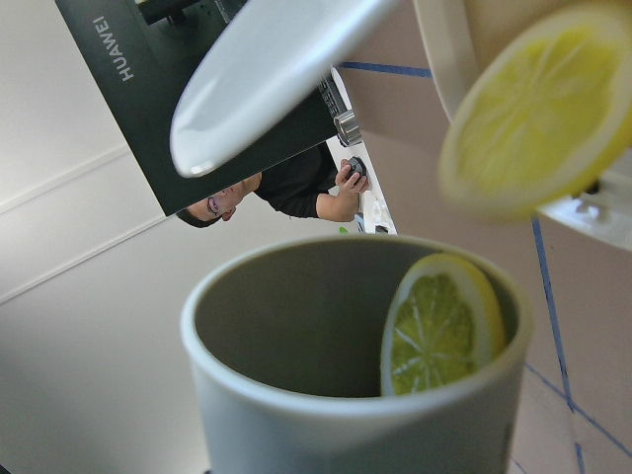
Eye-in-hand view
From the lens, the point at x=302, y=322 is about 14.7 centimetres away.
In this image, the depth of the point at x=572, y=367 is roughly 49.8 centimetres.
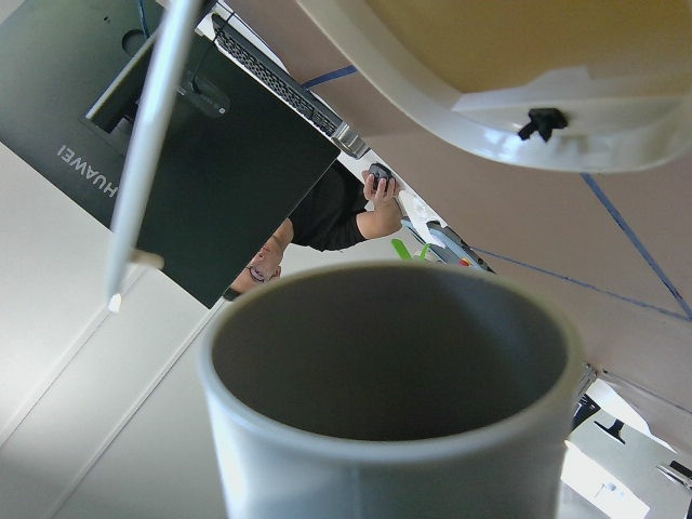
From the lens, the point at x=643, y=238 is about 45.4 centimetres away.
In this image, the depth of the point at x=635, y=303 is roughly 60.3 centimetres.
